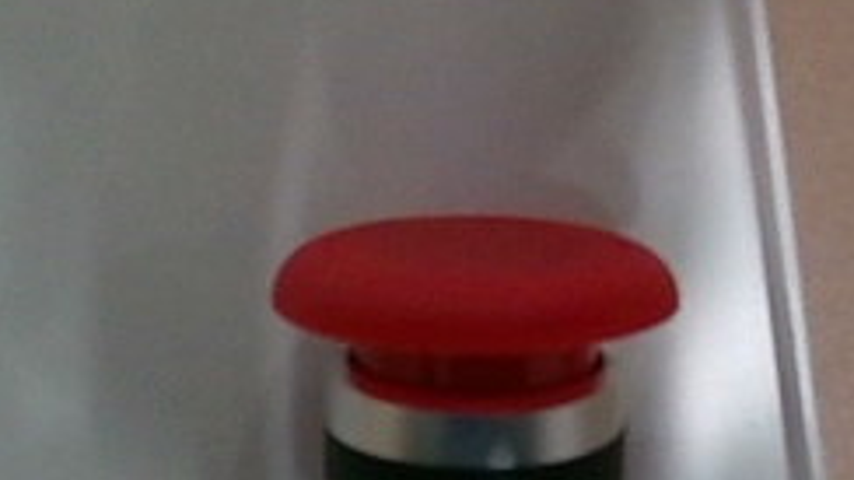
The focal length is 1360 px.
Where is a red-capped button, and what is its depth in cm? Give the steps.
Location: (463, 310)
Opposite edges: (274, 304), (665, 317)
Apparent span = sqrt((665 - 274)**2 + (317 - 304)**2) = 391 px
Physical span ~ 3.9 cm
Depth = focal length * physical span / apparent span = 1360 * 3.9 / 391 = 13.6 cm
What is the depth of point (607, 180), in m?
0.17
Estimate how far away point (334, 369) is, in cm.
13.7
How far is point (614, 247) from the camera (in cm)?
14.7
